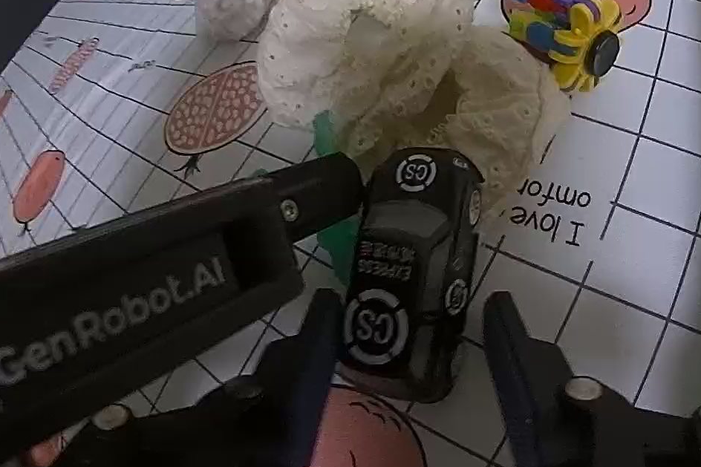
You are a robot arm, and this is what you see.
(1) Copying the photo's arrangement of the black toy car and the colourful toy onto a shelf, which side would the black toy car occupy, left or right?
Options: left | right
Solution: left
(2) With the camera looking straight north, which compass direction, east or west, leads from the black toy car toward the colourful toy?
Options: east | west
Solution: east
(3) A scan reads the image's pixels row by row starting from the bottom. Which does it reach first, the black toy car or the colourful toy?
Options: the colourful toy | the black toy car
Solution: the black toy car
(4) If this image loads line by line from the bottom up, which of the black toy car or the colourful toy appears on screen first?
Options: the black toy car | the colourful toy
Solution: the black toy car
